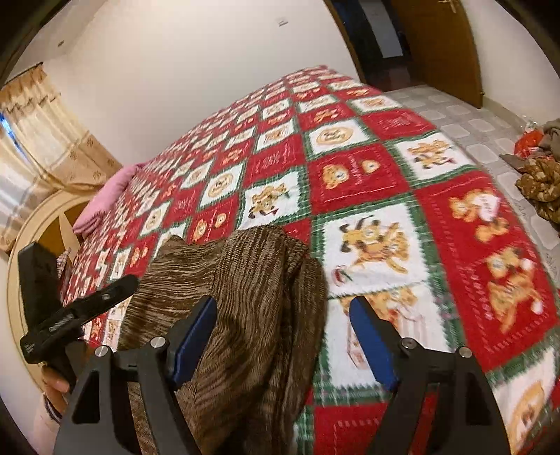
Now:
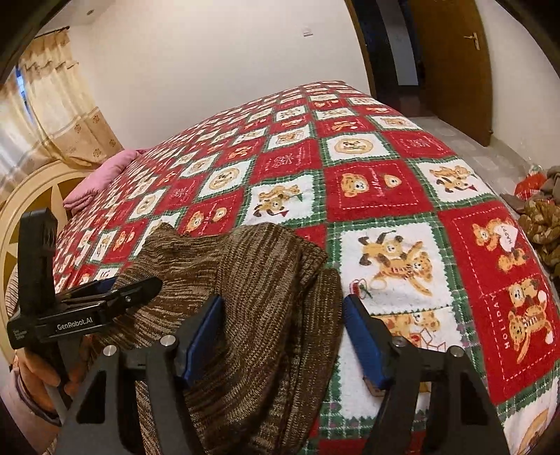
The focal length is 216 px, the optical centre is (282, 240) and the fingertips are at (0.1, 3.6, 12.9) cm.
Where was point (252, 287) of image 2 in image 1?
[249, 282]
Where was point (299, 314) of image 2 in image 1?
[288, 300]
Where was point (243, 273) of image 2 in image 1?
[240, 271]
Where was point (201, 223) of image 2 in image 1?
[205, 230]
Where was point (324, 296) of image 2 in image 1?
[307, 282]
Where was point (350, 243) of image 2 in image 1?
[332, 233]
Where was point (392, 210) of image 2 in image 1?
[370, 196]
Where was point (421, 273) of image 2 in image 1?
[398, 253]
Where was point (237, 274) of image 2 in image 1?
[236, 272]
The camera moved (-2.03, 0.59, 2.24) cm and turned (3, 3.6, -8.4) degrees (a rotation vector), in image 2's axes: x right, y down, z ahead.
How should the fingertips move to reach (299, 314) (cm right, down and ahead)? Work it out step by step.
In image 1: (288, 300)
Lens distortion: small
Without the rotation = (288, 300) rotated by (-3, -3.6, 8.4) degrees = (265, 312)
Disparity in x = 265 - 299 = -34 px
Pixels from centre = 265 - 282 = -17 px
Depth = (focal length * move right - pixels from centre * move ahead) / disparity = (216 * (-2.03) - (-17) * 2.24) / (-34) = (-438.48 - (-38.08)) / (-34) = -400.4 / (-34) = 11.8 cm
Right of the camera: about 1.0 cm
Down from the camera: about 4.2 cm
Offset = (right, down, depth) - fingertips = (1.0, 4.2, 11.8) - (0.1, 3.6, 12.9) = (0.9, 0.6, -1.1) cm
Would the fingertips close on that exact spot? yes
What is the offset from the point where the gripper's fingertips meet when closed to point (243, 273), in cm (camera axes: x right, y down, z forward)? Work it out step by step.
In image 1: (240, 271)
Lens distortion: small
Without the rotation = (240, 271) rotated by (-3, -3.6, 8.4) degrees = (220, 276)
Disparity in x = 220 - 243 = -23 px
Pixels from centre = 220 - 282 = -62 px
Depth = (focal length * move right - pixels from centre * move ahead) / disparity = (216 * (-2.03) - (-62) * 2.24) / (-23) = (-438.48 - (-138.88)) / (-23) = -299.6 / (-23) = 13.0 cm
Right of the camera = (x - centre x) * depth / focal length = (243 - 282) * 13.0 / 216 = -2.3 cm
Down from the camera = (y - centre y) * depth / focal length = (273 - 240) * 13.0 / 216 = 2.0 cm
Offset = (right, down, depth) - fingertips = (-2.3, 2.0, 13.0) - (0.1, 3.6, 12.9) = (-2.4, -1.6, 0.1) cm
Would the fingertips close on that exact spot? maybe
